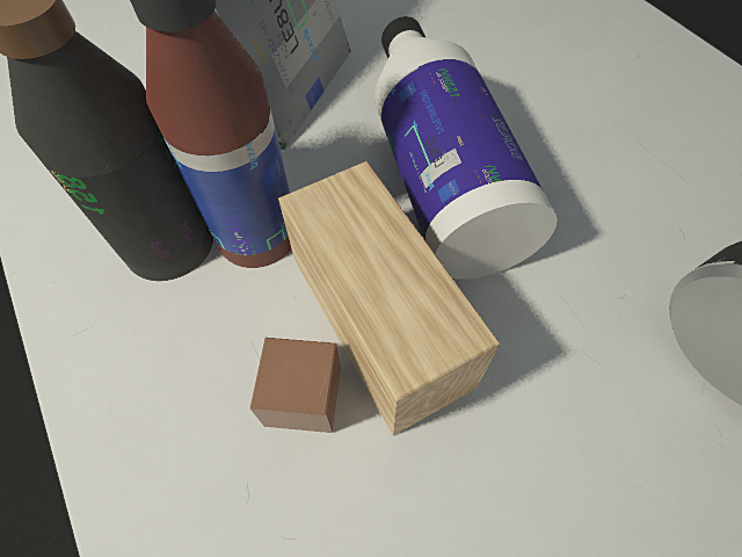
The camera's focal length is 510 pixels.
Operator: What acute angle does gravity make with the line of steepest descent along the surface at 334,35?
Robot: about 15°
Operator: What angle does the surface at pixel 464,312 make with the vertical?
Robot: about 90°
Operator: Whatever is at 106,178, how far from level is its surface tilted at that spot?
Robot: about 90°
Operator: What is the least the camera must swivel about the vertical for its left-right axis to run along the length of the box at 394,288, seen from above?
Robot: about 61°
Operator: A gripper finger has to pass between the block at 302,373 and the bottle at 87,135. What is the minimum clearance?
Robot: about 0.082 m
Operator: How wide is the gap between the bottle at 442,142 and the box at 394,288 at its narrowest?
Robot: about 0.010 m
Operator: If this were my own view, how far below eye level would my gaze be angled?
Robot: about 60°
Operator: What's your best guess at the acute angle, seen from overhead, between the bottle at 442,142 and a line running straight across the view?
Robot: about 76°
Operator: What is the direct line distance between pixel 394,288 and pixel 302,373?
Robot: about 0.060 m
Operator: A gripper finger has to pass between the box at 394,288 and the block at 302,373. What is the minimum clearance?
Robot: about 0.006 m
